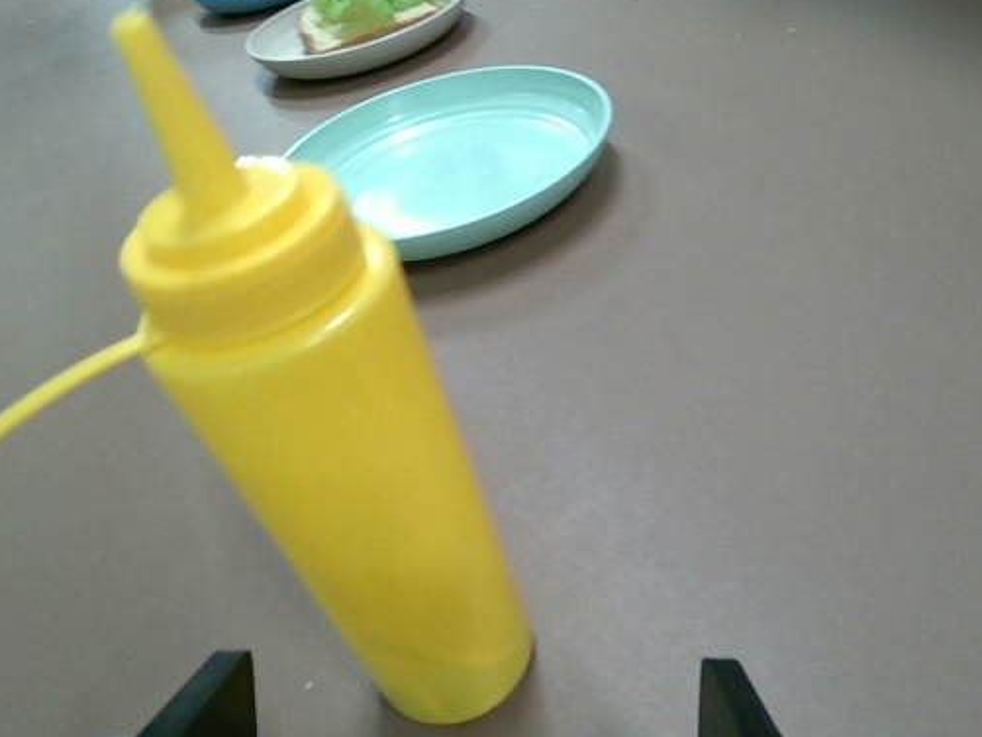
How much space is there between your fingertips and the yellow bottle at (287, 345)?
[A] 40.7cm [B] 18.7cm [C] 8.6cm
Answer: C
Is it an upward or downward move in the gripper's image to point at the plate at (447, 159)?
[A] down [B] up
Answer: B
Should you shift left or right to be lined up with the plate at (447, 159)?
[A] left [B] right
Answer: A
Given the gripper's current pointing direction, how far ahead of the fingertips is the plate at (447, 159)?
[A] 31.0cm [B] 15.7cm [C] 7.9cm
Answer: A
